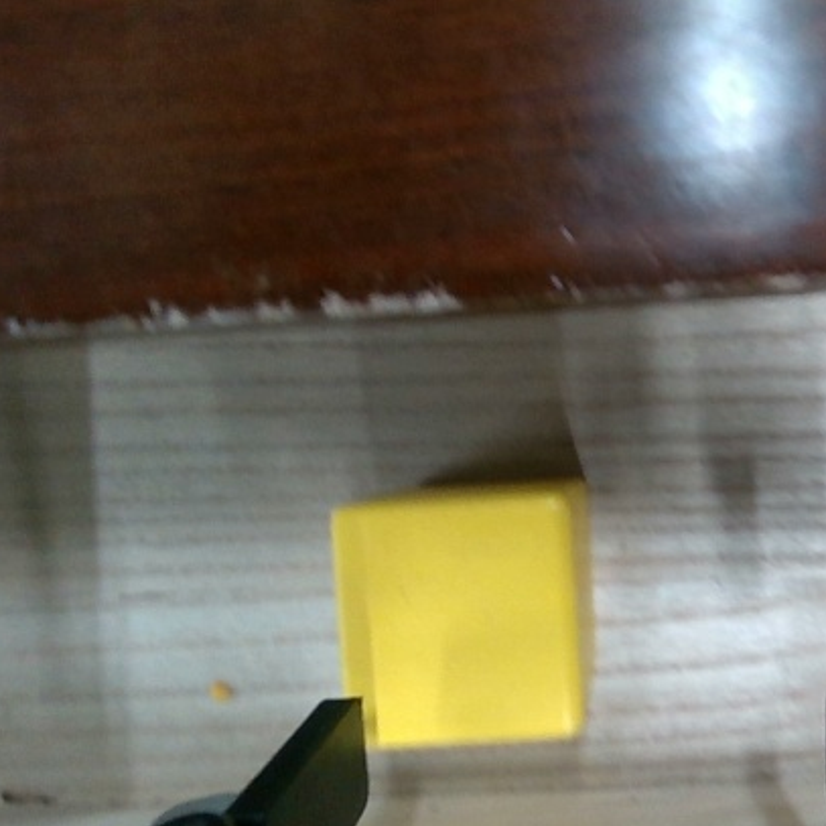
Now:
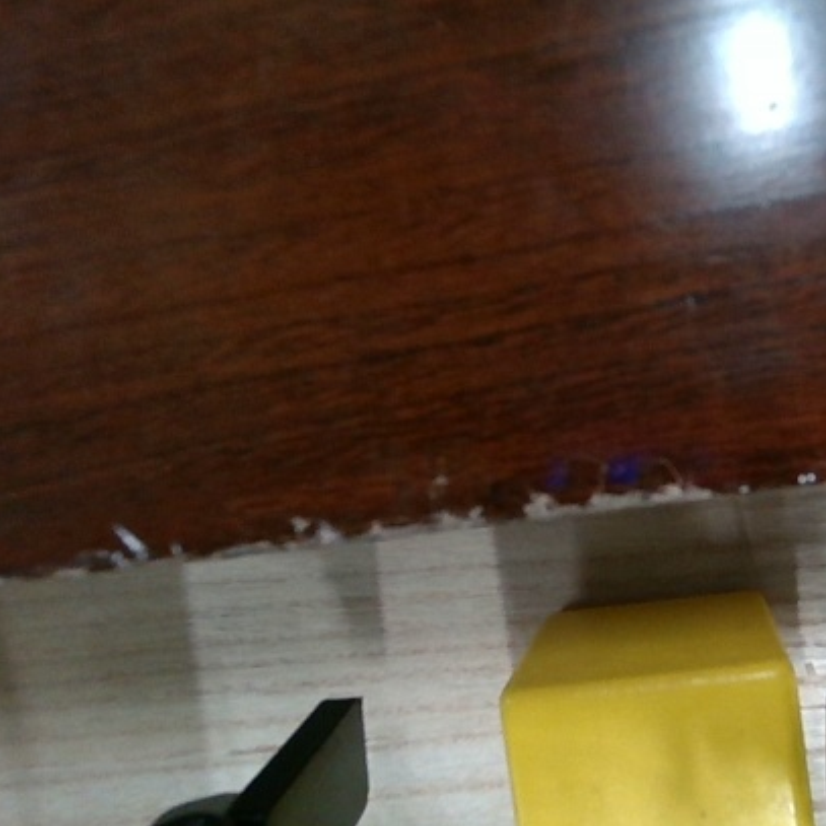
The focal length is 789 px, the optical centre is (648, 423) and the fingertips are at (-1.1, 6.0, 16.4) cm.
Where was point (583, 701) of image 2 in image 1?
[400, 519]
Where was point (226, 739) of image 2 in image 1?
[117, 582]
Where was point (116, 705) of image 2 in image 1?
[21, 548]
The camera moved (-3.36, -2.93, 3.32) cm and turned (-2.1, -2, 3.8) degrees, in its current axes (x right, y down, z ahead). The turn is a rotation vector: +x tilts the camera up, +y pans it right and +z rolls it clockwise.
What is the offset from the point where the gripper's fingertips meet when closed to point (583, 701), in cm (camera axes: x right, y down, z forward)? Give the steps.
Match in image 1: (400, 519)
Lens distortion: small
With the camera's turn undone = (400, 519) rotated by (2.1, 2, -3.8) degrees = (437, 504)
Parallax in y = 504 - 701 = -197 px
Pixels from centre = 504 - 423 = 81 px
Depth = (focal length * move down - pixels from centre * move ahead) / parallax = (789 * (-2.93) - 81 * 3.32) / (-197) = (-2311.77 - 268.92) / (-197) = -2580.69 / (-197) = 13.1 cm
Right of the camera = (x - centre x) * depth / focal length = (583 - 648) * 13.1 / 789 = -1.1 cm
Down from the camera = (y - centre y) * depth / focal length = (701 - 423) * 13.1 / 789 = 4.6 cm
From the fingertips = (right, down, depth) - fingertips = (-1.1, 4.6, 13.1) - (-1.1, 6.0, 16.4) = (0.0, -1.4, -3.3) cm
Between the fingers? maybe
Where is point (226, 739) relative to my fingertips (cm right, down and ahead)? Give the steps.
Match in image 1: (117, 582)
Lens distortion: small
With the camera's turn undone = (117, 582) rotated by (2.1, 2, -3.8) degrees = (170, 582)
Parallax in y = 582 - 739 = -157 px
Pixels from centre = 582 - 423 = 159 px
Depth = (focal length * move down - pixels from centre * move ahead) / parallax = (789 * (-2.93) - 159 * 3.32) / (-157) = (-2311.77 - 527.88) / (-157) = -2839.65 / (-157) = 18.1 cm
Right of the camera ~ -9.8 cm
Down from the camera ~ 7.4 cm
From the fingertips = (right, down, depth) - fingertips = (-9.8, 7.4, 18.1) - (-1.1, 6.0, 16.4) = (-8.7, 1.4, 1.7) cm
Between the fingers? no
